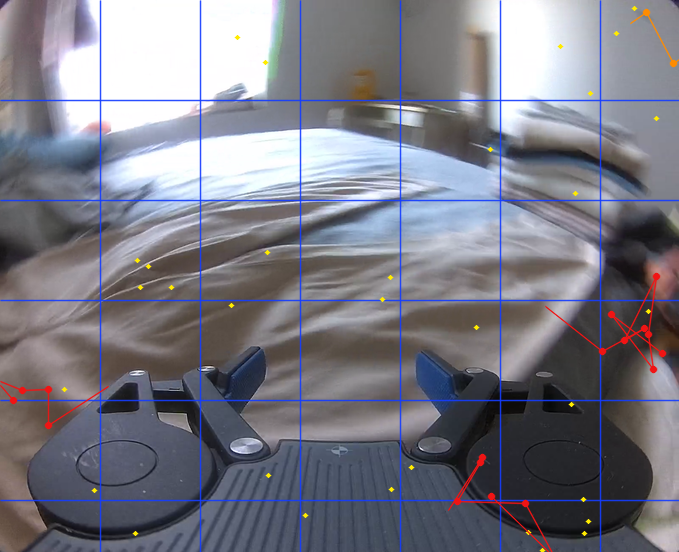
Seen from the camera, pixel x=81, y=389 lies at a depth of 0.143 m.
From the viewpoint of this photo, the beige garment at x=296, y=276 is 0.284 m away.
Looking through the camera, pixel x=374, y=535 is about 0.038 m away.
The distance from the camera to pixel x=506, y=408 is 0.080 m.
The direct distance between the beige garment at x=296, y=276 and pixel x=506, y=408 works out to 0.227 m.
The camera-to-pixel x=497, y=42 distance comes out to 1.426 m.
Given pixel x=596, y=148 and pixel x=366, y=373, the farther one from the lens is pixel x=596, y=148.
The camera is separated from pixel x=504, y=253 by 0.356 m.
